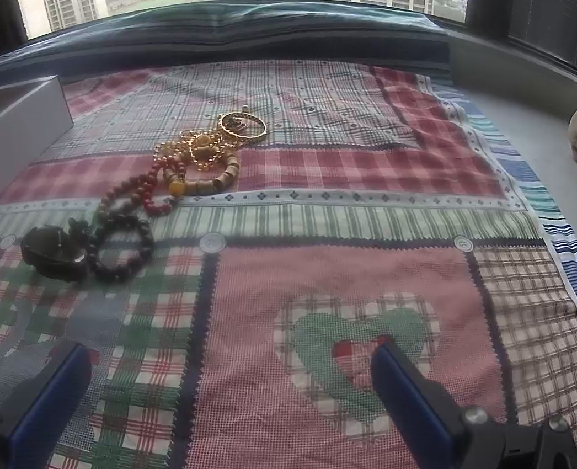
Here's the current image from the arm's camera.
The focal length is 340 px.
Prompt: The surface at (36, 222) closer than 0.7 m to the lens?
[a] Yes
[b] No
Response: a

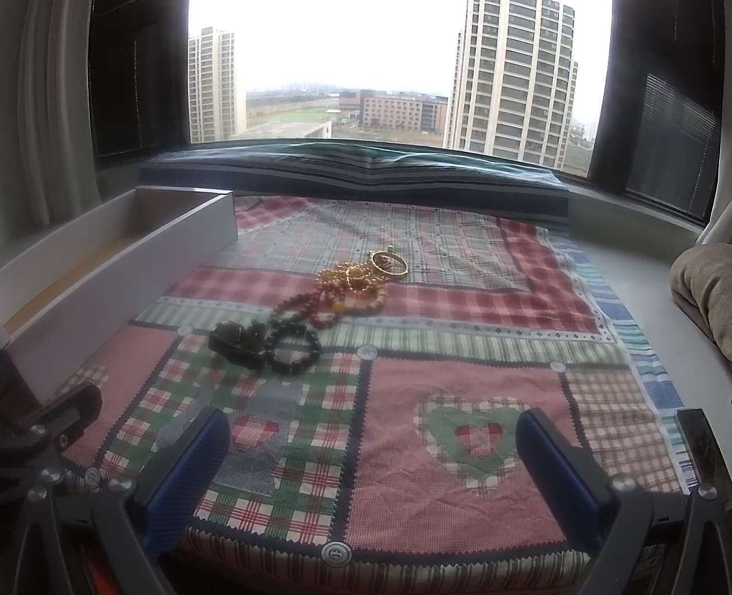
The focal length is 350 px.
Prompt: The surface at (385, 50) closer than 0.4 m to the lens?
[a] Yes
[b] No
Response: b

